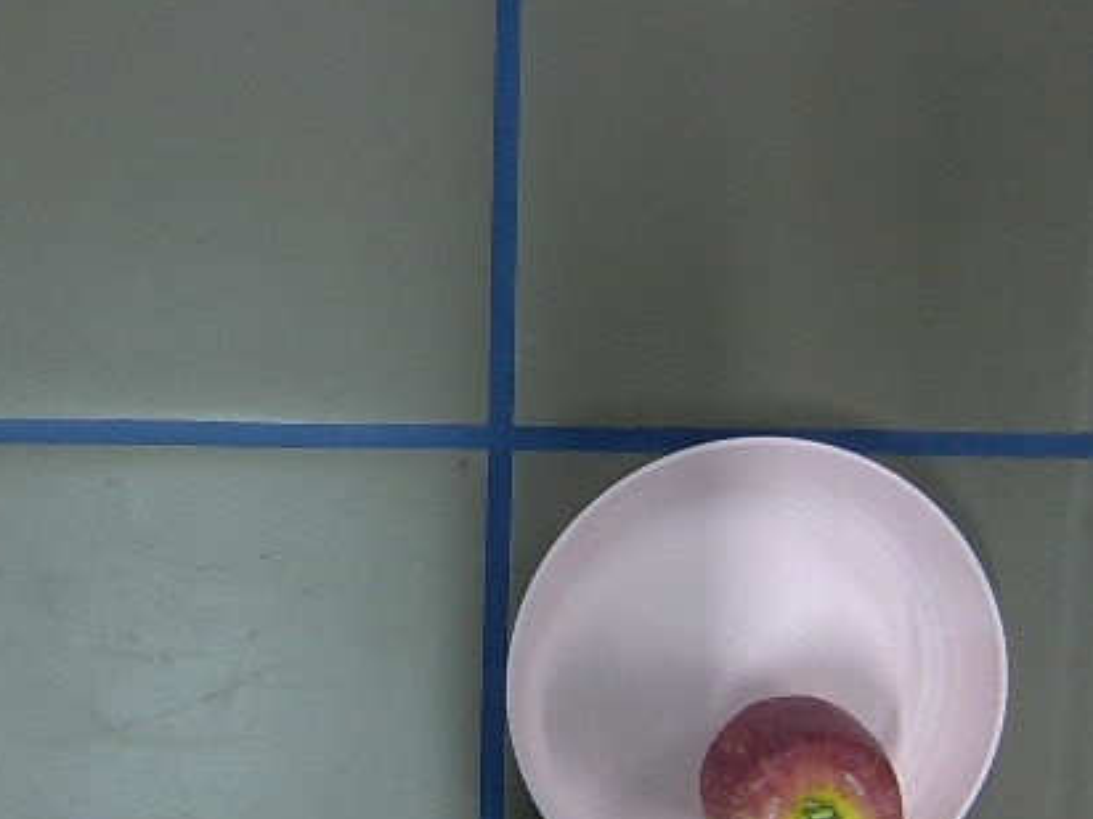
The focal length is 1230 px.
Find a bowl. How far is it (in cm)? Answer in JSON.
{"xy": [746, 571], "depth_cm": 50.6}
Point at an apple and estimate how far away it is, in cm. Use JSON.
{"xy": [799, 783], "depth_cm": 44.6}
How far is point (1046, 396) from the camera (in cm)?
50.3
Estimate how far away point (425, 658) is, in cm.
51.5
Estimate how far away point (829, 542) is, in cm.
50.3
